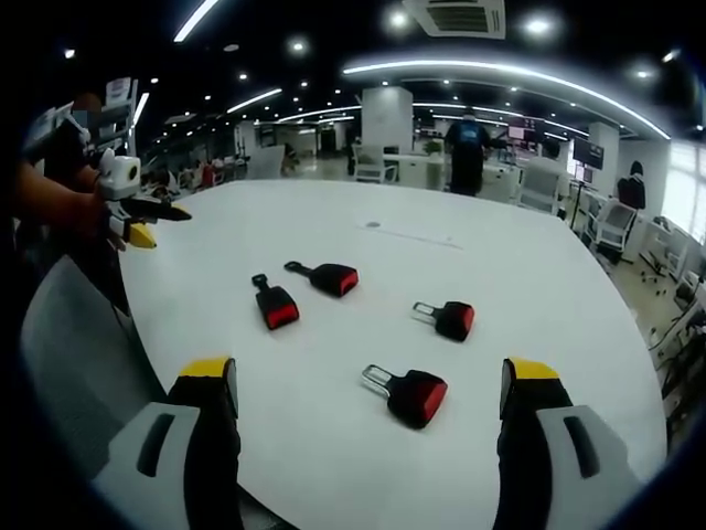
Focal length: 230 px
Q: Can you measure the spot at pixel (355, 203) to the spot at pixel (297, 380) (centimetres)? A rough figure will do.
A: 73 centimetres
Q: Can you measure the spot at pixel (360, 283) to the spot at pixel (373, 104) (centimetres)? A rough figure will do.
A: 552 centimetres
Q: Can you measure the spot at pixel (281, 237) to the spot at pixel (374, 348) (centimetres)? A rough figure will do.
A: 44 centimetres
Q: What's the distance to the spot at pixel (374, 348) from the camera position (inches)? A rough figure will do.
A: 11 inches
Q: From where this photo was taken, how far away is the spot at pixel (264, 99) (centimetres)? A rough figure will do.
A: 471 centimetres
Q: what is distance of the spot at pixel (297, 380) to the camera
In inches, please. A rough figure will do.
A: 9 inches
